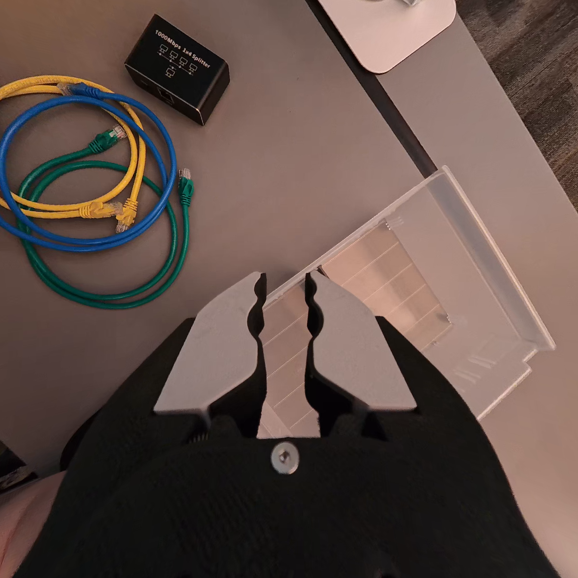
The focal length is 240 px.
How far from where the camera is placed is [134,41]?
10.58 inches

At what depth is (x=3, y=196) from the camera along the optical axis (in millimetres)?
231

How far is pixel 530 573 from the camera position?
3.9 cm

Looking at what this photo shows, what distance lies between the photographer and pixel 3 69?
0.250 meters

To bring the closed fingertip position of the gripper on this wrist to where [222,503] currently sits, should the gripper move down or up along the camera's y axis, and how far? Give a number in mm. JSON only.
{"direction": "down", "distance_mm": 46}

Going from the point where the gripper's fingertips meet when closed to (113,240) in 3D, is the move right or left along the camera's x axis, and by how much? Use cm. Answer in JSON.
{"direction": "left", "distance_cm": 18.2}

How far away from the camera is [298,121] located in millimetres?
299

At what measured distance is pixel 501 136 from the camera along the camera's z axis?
0.344m

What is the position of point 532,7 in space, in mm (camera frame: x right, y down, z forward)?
(1195, -1381, 1192)

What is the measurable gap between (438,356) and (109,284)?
0.403m

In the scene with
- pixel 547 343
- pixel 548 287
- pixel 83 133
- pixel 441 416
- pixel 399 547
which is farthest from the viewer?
pixel 548 287

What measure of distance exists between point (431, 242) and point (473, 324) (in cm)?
11.6

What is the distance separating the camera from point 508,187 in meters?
0.348

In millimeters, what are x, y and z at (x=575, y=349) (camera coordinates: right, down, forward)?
(441, 94, 373)

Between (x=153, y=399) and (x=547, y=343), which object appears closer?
(x=153, y=399)

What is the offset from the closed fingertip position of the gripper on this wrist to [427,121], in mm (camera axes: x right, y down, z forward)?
(188, -219, 181)

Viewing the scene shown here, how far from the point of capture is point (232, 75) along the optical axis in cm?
28.6

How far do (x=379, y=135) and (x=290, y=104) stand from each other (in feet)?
0.395

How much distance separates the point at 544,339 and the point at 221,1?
50.9 cm

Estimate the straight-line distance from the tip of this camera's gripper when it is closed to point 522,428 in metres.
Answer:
0.461

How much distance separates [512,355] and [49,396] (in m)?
0.496

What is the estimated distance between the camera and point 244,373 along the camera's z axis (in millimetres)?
72

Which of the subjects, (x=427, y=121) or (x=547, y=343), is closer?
(x=547, y=343)

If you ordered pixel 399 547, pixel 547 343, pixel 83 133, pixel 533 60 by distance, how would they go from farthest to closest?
pixel 533 60 → pixel 83 133 → pixel 547 343 → pixel 399 547

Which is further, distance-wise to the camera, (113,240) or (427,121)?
(427,121)

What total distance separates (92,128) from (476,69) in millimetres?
496

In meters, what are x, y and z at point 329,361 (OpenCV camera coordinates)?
(0.013, 0.023, 0.077)
